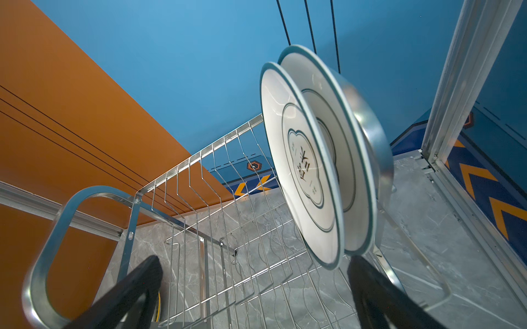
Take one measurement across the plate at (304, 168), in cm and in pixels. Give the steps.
Real size ≈ 14.8 cm
Opposite edges: (275, 63), (333, 268)
Size in pixels = sqrt((333 - 275)^2 + (268 - 63)^2) = 213 px
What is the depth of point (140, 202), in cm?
31.7
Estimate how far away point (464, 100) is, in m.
0.35
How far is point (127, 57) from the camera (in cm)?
32.1
